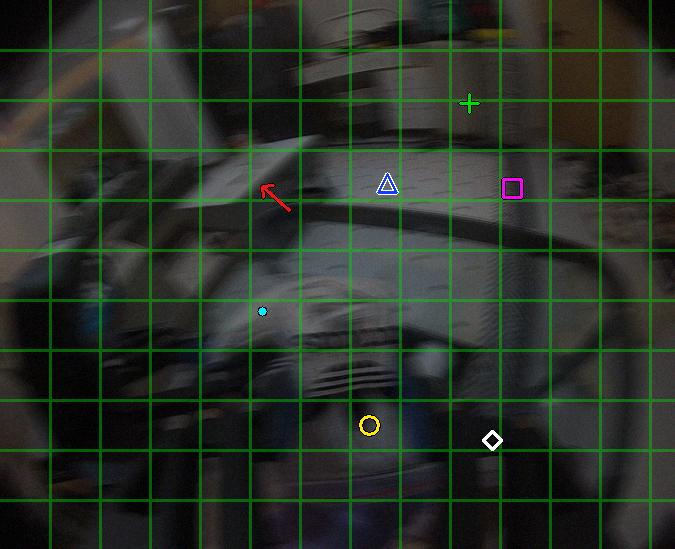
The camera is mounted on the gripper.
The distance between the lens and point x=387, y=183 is 51 inches.
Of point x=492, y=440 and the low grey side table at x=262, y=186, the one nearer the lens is point x=492, y=440.
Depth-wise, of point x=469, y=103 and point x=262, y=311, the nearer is point x=262, y=311.
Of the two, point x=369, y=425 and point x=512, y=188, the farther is point x=512, y=188.
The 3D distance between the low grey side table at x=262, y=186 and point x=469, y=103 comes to 54 inches.
